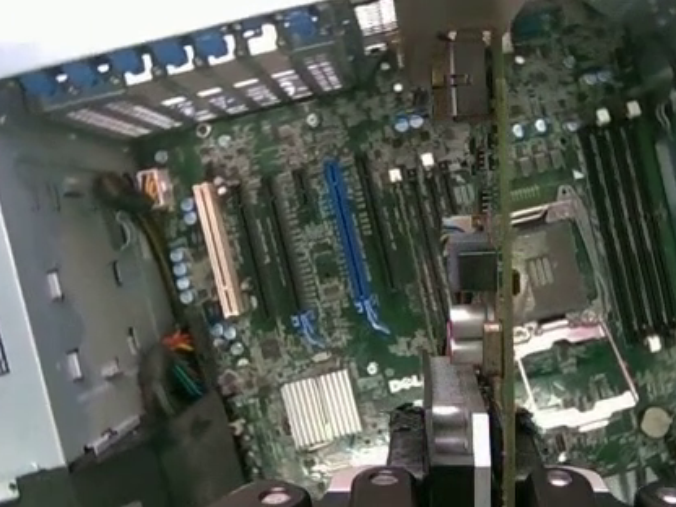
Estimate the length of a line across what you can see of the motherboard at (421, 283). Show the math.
True size ~ 30.5 cm
Opposite edges: (211, 343), (666, 214)
Size in pixels = sqrt((666 - 211)**2 + (343 - 214)**2) = 473 px
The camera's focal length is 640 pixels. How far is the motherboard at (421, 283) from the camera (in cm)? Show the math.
Depth = focal length * true size / size in pixels = 640 * 30.5 / 473 = 41.3 cm
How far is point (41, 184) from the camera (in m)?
0.301
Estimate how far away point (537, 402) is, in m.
0.415
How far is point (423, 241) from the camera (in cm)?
41.3
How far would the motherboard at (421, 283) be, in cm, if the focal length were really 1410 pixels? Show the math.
Depth = focal length * true size / size in pixels = 1410 * 30.5 / 473 = 90.9 cm
